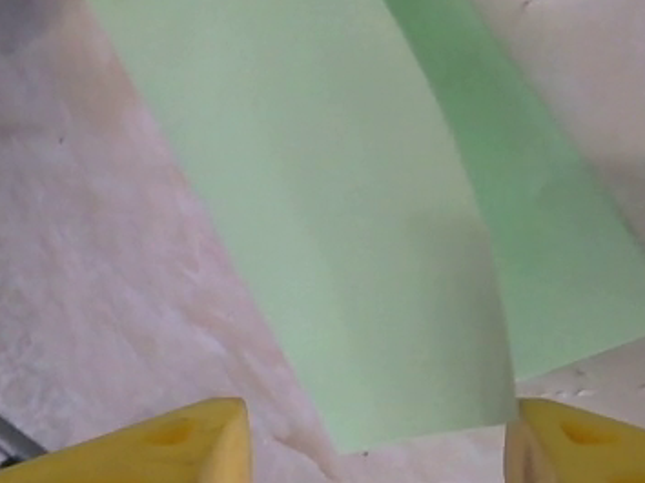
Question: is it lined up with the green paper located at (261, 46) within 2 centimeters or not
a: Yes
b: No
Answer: b

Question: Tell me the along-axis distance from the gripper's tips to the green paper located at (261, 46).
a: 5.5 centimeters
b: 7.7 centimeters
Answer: b

